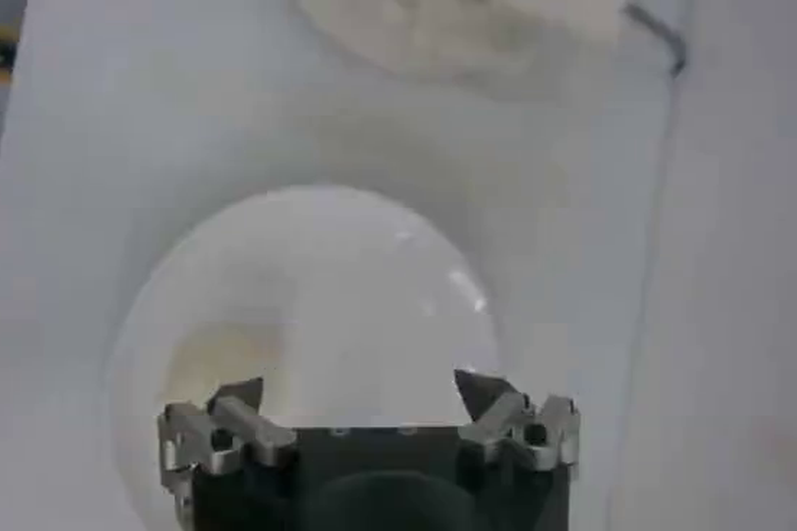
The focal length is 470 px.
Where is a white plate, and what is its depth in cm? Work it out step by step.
Location: (315, 292)
Opposite edges: (110, 401), (469, 268)
Size in pixels = sqrt((469 - 110)^2 + (401 - 268)^2) = 383 px
True size: about 28.7 cm
Distance = focal length * true size / size in pixels = 470 * 28.7 / 383 = 35.2 cm
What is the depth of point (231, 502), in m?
0.12
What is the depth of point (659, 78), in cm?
49.4
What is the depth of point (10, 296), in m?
0.31
